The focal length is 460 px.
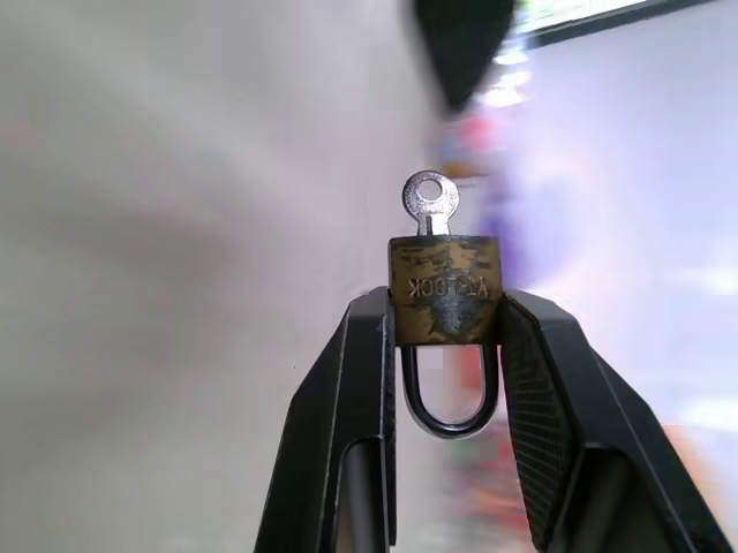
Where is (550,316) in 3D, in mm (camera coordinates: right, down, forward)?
(32, 7, 77)

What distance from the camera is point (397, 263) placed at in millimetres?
97

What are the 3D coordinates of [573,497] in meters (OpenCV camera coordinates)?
(0.028, 0.030, 0.061)

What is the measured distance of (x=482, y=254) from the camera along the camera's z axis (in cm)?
9.7

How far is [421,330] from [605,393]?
1.51 inches

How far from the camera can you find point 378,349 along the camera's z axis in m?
0.072

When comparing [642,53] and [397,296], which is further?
[642,53]

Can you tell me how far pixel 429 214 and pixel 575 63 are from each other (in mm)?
932

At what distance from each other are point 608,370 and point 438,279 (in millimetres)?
38

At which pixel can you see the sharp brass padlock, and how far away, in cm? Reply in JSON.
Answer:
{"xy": [444, 293], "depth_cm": 9.5}

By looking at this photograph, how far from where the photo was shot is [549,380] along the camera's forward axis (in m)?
0.066

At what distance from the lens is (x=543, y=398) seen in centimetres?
6.7

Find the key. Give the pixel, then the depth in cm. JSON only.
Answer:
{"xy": [430, 203], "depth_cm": 10.6}

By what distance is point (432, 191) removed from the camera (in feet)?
0.351

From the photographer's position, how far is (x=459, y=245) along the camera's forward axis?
0.319ft

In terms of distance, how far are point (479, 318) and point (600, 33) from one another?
0.990 meters

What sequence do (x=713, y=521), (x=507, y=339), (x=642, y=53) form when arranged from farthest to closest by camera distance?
(x=642, y=53), (x=507, y=339), (x=713, y=521)

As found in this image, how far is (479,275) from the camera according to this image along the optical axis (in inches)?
3.78

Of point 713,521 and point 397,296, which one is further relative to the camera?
point 397,296
